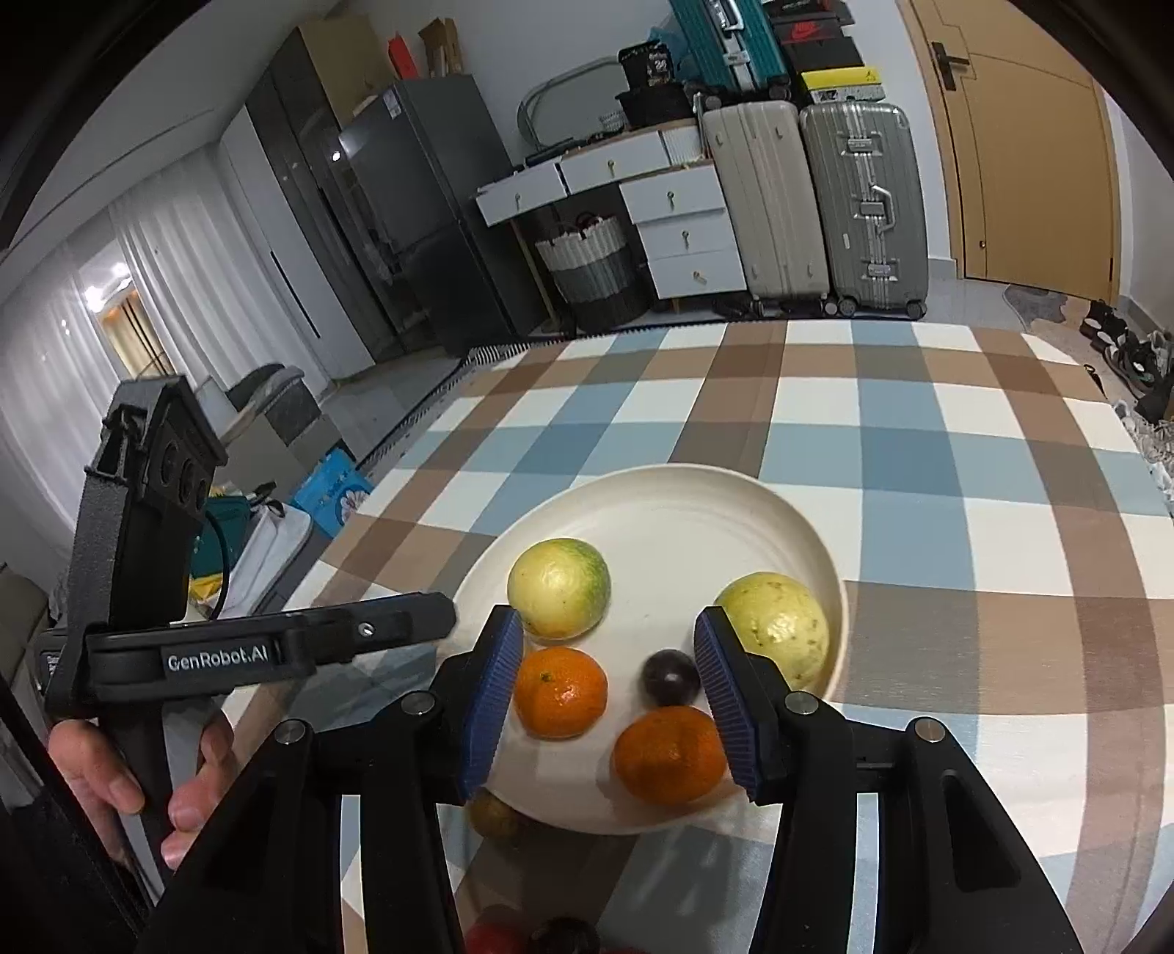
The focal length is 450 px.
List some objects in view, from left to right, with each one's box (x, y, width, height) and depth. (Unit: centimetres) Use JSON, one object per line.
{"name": "dark gray refrigerator", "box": [339, 76, 206, 278], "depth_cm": 151.0}
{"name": "white round plate", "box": [440, 465, 407, 369], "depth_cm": 24.8}
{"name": "yellow-green round fruit", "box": [467, 788, 53, 53], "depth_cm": 14.7}
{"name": "white desk with drawers", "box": [478, 120, 268, 179], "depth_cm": 136.4}
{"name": "yellow-green round fruit", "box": [507, 538, 103, 102], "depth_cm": 19.6}
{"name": "dark purple grape", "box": [641, 649, 60, 57], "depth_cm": 17.0}
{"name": "silver suitcase", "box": [703, 101, 126, 198], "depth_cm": 109.2}
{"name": "yellow-green round fruit", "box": [715, 572, 114, 118], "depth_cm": 14.7}
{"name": "silver suitcase", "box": [801, 101, 127, 218], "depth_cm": 98.7}

